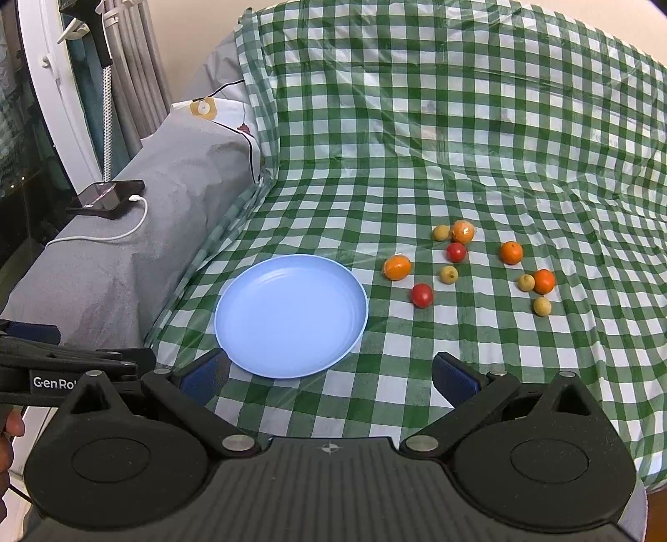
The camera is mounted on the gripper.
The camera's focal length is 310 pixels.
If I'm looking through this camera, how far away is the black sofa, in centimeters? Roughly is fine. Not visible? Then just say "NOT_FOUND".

NOT_FOUND

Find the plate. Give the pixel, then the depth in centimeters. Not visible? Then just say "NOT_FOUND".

column 292, row 317, 40cm

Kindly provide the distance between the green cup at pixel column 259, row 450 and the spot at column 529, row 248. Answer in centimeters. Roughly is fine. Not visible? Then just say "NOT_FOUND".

NOT_FOUND

